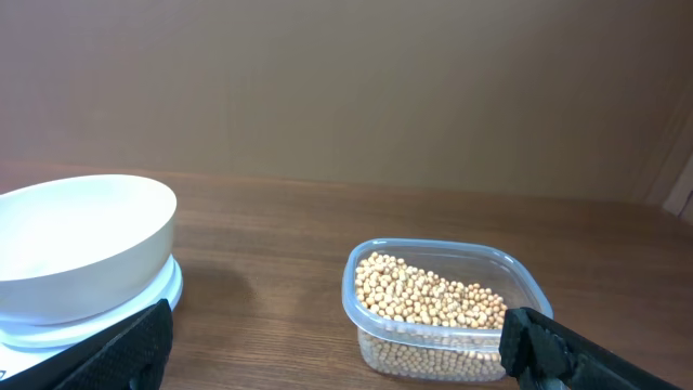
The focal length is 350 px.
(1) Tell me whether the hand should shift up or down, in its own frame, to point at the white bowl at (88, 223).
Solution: Down
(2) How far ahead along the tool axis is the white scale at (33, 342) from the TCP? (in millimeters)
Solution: 116 mm
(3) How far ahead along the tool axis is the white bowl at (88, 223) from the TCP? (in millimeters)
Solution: 242 mm
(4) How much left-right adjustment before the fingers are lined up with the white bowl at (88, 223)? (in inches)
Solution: Left 10.5 in
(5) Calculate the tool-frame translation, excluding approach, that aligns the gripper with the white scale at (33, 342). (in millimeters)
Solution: Left 231 mm, down 137 mm
